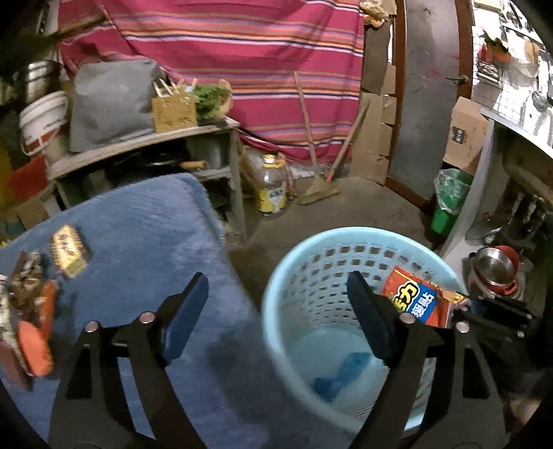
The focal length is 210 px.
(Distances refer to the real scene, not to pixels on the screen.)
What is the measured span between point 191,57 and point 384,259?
113.8 cm

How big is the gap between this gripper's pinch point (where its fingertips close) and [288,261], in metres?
0.098

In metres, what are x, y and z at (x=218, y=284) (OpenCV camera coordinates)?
(-0.060, 0.067, 0.208)

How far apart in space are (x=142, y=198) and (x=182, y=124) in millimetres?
446

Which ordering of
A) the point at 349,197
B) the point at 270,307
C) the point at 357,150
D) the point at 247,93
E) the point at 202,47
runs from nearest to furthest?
the point at 270,307
the point at 202,47
the point at 247,93
the point at 349,197
the point at 357,150

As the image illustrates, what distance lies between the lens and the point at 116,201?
328 mm

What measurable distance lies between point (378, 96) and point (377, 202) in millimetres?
808

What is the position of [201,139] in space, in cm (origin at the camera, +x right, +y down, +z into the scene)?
(-29.8, -32.1, 76.8)

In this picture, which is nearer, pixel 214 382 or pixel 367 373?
pixel 214 382

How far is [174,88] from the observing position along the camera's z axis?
0.606m

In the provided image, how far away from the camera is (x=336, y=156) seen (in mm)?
1476

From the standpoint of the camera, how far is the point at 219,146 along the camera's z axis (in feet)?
2.499

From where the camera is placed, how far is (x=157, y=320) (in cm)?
6.8

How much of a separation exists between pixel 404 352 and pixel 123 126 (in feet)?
2.963

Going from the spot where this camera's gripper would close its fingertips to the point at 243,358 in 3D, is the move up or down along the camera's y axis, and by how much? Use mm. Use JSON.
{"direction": "down", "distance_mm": 76}

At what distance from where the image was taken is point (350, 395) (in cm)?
25.8

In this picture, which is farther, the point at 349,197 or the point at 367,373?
the point at 349,197

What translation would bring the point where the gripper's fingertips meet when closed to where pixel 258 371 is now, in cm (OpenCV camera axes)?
(-1.4, 8.2, 0.4)

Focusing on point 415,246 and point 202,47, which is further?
point 202,47

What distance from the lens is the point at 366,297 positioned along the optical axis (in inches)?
3.46

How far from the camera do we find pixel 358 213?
1244 millimetres

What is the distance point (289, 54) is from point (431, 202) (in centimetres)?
133.4

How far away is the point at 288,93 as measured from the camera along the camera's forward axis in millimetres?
1128

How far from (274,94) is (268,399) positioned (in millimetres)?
1314

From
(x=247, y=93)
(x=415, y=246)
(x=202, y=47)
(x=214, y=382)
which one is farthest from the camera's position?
(x=247, y=93)

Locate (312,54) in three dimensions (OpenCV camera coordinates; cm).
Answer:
(22.4, -103.8, 103.2)

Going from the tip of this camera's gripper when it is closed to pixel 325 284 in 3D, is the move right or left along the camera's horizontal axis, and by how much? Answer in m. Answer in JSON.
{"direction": "right", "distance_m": 0.075}
